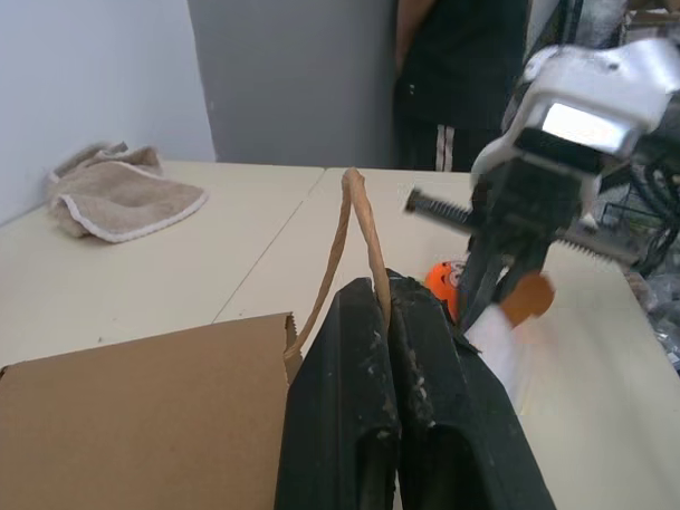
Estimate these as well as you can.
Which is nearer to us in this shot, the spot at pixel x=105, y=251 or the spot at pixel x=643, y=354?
spot at pixel x=643, y=354
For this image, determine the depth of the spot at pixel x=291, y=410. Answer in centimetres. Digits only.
6.3
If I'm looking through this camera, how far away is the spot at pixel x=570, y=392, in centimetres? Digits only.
35.4
